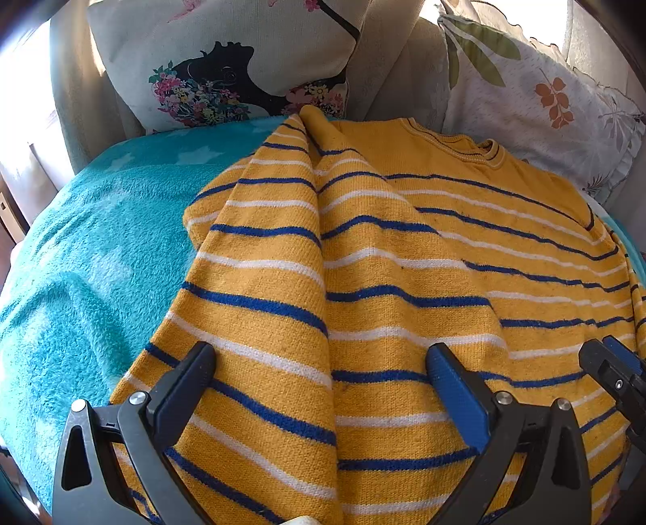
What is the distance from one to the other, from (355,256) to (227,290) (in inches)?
2.55

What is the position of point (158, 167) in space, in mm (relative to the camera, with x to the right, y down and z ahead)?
(-168, -108, 201)

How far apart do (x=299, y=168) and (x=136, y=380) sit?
15.6 centimetres

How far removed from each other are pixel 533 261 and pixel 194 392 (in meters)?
0.231

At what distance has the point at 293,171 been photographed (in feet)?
0.491

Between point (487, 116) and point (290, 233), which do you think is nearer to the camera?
point (290, 233)

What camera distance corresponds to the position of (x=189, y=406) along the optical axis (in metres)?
0.074

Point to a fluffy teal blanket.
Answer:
(93,242)

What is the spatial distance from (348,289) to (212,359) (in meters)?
0.070

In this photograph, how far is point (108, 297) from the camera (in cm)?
12.4

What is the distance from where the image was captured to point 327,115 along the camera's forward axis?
289mm

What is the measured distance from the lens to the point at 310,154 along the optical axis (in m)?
0.180

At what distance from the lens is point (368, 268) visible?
4.59 inches

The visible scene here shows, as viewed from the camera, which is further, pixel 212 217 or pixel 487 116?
pixel 487 116

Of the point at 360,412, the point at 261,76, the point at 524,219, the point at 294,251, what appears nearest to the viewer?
the point at 360,412

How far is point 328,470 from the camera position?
0.066 m

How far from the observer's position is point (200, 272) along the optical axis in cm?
12.2

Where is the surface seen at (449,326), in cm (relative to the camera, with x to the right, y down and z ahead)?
(6.0, 2.5, 10.3)
